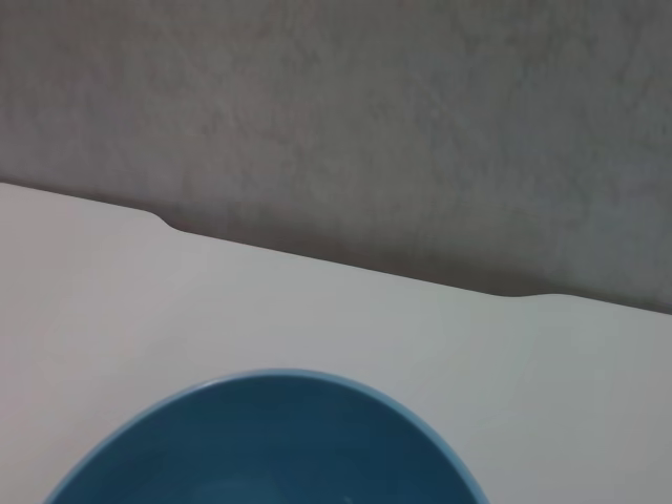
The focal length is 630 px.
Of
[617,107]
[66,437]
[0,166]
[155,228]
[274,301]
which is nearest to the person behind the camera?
[66,437]

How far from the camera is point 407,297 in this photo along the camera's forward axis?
54.3 cm

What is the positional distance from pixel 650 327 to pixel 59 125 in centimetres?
60.7

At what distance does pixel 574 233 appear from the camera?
52.2cm

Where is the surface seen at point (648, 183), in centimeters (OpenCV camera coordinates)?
(22.9, -5.3, 48.1)

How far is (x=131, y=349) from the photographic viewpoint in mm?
472

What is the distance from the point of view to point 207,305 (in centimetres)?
52.6

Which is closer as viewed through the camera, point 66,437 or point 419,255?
point 66,437

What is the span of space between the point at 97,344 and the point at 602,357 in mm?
376

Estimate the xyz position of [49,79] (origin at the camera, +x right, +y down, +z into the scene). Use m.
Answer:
(-0.299, -0.178, 0.656)

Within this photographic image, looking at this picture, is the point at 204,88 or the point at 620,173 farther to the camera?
the point at 204,88

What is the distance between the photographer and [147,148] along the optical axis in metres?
0.65

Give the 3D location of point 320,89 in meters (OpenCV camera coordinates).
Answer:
(-0.019, -0.138, 0.538)

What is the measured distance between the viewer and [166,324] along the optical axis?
0.50 m

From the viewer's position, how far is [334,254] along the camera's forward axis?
24.47 inches

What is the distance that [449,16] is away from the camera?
1.538 ft

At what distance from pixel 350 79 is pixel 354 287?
176mm

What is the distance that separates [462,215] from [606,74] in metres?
0.16

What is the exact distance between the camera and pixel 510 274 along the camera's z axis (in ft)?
1.85

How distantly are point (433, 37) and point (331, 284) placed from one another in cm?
22.0

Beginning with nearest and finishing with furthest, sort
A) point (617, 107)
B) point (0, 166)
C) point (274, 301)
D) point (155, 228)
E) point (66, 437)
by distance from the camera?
1. point (66, 437)
2. point (617, 107)
3. point (274, 301)
4. point (155, 228)
5. point (0, 166)

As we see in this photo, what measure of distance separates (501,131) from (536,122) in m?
0.03

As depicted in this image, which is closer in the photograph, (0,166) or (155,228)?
(155,228)
